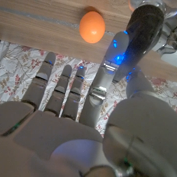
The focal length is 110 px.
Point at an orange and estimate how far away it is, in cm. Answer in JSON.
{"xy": [92, 26], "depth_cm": 28.9}
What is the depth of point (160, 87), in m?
0.61
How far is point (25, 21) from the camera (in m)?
0.42
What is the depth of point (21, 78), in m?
0.61
